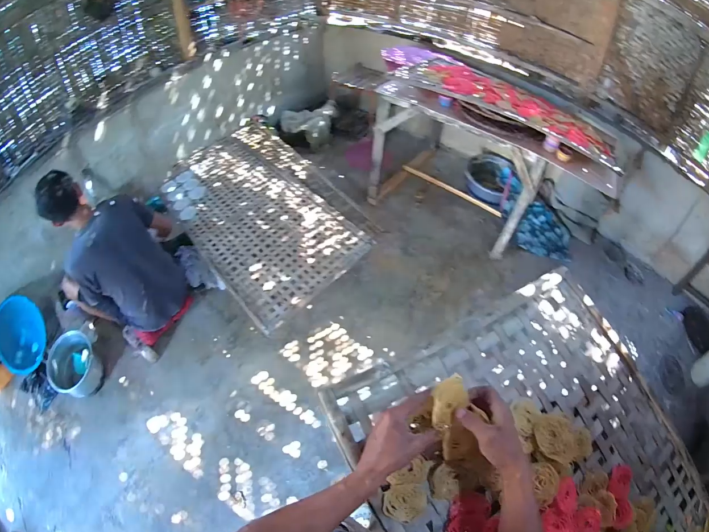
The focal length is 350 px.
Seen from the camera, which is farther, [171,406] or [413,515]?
[171,406]

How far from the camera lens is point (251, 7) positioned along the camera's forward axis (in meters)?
1.56

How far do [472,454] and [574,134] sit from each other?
4.116 feet

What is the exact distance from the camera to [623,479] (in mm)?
393

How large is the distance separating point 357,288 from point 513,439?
129.2 centimetres

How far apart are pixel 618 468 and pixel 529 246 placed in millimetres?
1520

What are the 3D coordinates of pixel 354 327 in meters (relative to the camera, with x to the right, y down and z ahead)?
(0.000, 0.271, 1.532)

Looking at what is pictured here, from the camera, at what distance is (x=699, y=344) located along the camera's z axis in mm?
1188

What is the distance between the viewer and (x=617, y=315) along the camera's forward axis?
155.6cm

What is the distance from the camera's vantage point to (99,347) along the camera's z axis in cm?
130.3

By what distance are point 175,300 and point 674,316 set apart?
8.518ft

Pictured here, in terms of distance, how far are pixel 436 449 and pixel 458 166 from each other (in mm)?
1859

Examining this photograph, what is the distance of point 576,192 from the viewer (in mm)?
1782

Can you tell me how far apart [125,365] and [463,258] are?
68.31 inches

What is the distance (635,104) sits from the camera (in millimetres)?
1260

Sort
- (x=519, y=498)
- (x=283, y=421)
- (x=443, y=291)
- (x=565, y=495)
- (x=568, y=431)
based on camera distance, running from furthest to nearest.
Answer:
(x=443, y=291)
(x=283, y=421)
(x=568, y=431)
(x=565, y=495)
(x=519, y=498)

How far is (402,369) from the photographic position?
55.0 cm

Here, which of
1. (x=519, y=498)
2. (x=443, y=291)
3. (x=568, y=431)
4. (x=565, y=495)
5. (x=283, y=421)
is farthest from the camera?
(x=443, y=291)

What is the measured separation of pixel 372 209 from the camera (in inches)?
73.63

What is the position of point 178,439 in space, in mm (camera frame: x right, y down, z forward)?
(-723, 690, 1152)

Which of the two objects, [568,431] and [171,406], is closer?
[568,431]

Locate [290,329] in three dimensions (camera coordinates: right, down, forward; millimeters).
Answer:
(-285, 280, 1524)

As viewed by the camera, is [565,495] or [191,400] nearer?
[565,495]
